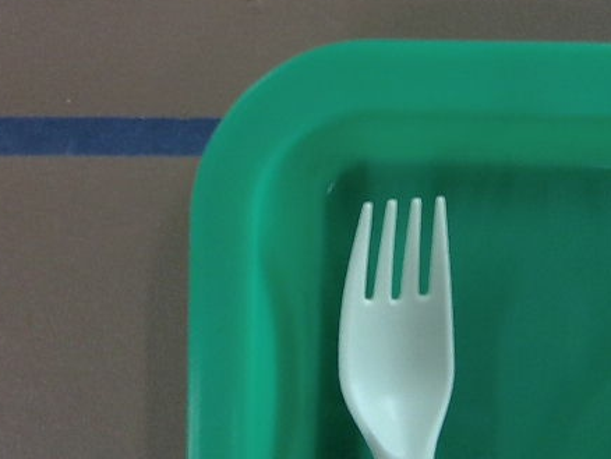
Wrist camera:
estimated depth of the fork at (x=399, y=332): 0.15 metres
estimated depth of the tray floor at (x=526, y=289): 0.16 metres
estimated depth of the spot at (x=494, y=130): 0.14 metres
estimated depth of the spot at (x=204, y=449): 0.15 metres
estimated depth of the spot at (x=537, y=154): 0.15 metres
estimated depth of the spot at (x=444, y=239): 0.15 metres
